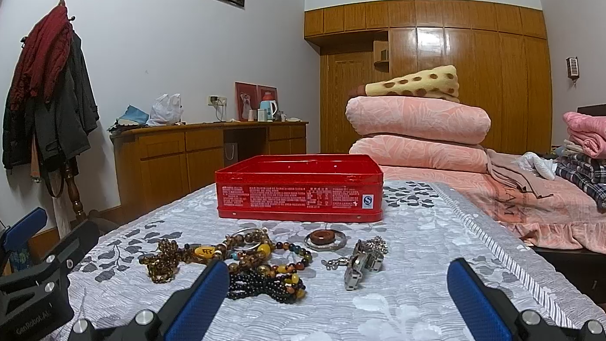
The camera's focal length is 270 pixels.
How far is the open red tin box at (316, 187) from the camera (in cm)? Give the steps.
True size ≈ 23.9 cm
Opposite edges: (215, 186), (382, 189)
Size in the image = √((382 - 215)² + (189 - 186)²) = 167 px
Distance = focal length · true size / size in the image = 270 · 23.9 / 167 = 38.6 cm
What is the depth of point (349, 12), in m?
3.337
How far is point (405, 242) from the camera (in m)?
0.302
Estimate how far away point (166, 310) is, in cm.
6.7
